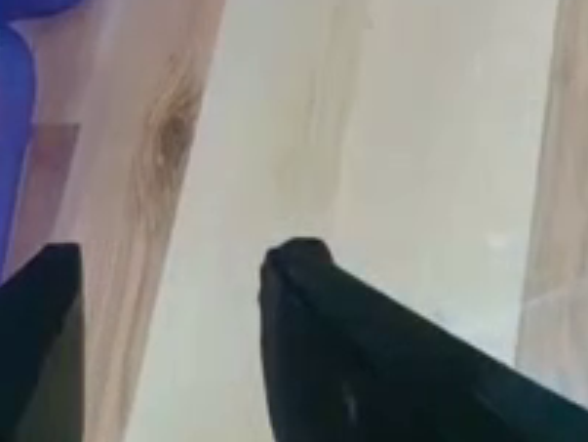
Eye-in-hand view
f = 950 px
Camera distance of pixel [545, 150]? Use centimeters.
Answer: 19.5 centimeters
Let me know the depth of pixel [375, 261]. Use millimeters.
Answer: 207 millimeters
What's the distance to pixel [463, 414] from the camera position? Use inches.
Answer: 2.8 inches
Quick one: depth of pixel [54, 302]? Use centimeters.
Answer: 8.6 centimeters
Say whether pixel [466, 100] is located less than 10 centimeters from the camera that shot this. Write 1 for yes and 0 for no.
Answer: 0
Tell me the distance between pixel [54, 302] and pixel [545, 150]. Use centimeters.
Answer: 13.1 centimeters
